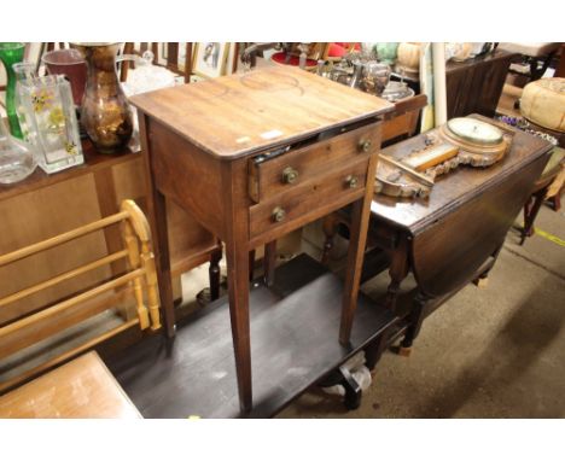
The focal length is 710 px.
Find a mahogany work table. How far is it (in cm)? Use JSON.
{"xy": [260, 173], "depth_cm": 149.1}
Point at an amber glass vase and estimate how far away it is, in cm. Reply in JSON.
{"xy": [104, 99], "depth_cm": 184.8}
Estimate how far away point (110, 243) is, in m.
2.14
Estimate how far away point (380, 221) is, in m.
2.11
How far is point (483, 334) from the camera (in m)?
2.58
